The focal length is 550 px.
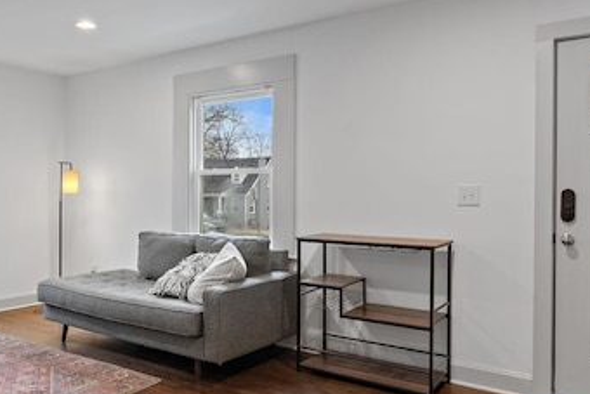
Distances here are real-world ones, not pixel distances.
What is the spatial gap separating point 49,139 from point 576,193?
4.97 metres

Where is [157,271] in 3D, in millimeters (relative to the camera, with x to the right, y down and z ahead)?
(-1180, 637, 4563)

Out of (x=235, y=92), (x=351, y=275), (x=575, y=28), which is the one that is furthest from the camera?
(x=235, y=92)

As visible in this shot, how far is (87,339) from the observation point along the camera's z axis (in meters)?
4.34

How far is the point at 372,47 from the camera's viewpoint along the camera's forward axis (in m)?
4.05

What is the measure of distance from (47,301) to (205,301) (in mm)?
1619

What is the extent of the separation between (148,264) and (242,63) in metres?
1.86

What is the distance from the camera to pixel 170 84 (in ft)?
16.7

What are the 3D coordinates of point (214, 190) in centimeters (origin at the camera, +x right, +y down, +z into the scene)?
(-73, -5, 492)

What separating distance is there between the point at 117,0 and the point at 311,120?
1599 millimetres

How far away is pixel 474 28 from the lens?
371 centimetres

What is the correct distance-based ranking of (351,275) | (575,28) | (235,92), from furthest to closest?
(235,92)
(351,275)
(575,28)

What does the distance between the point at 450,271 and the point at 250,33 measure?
2.39m

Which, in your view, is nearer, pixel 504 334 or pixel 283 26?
pixel 504 334

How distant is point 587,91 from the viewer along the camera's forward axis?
3361mm

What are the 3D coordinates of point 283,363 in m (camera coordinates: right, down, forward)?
(-0.09, 1.22, 3.95)

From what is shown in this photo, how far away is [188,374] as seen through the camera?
11.8 feet

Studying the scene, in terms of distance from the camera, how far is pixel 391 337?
387 cm

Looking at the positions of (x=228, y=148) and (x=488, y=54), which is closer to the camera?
(x=488, y=54)

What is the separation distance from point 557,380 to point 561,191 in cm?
110

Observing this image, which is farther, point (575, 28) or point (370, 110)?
point (370, 110)

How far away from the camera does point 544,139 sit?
3435mm

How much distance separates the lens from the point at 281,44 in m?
4.43
